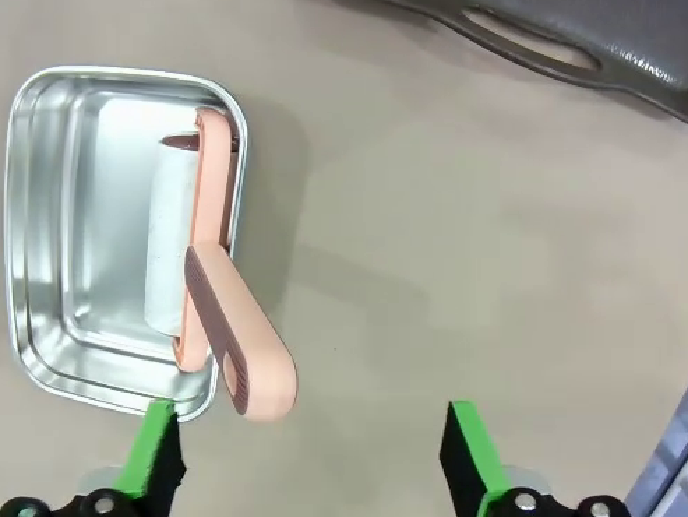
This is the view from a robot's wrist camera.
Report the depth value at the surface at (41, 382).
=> approx. 25.3 cm
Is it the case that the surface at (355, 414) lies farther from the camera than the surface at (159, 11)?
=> yes
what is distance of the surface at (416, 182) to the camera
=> approx. 28.3 cm
